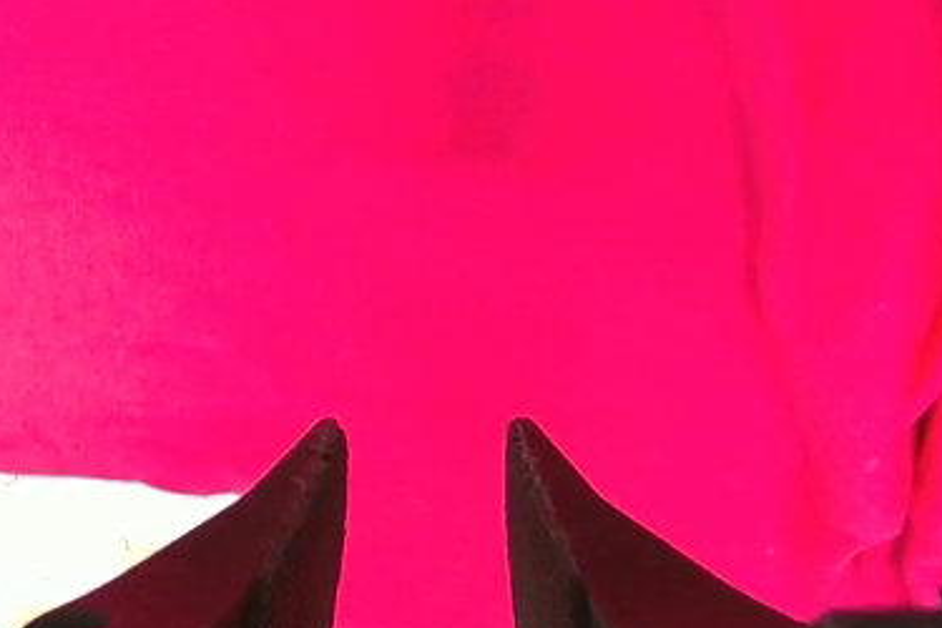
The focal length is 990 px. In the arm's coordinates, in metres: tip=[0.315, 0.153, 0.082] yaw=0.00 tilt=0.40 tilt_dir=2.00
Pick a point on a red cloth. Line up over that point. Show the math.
Red cloth: pixel (714, 84)
Spot straight below the gripper: (485, 240)
Gap right in the picture: about 0.042 m
Gap up in the picture: about 0.036 m
Picture right, in the arm's axes = (cos(yaw), sin(yaw)) = (cos(0.00), sin(0.00)) = (1.000, 0.000)
Picture up, in the arm's axes = (-sin(yaw), cos(yaw)) = (0.000, 1.000)
Move = gap right * picture right + gap up * picture up = 0.042 * (1.000, 0.000) + 0.036 * (0.000, 1.000) = (0.042, 0.036) m
Goal = tip + move = (0.315, 0.153) + (0.042, 0.036) = (0.357, 0.189) m
Distance to move = sqrt(0.042^2 + 0.036^2) = 0.055 m
Lined up already (within 0.02 m)? 0.055 >= 0.02, so no
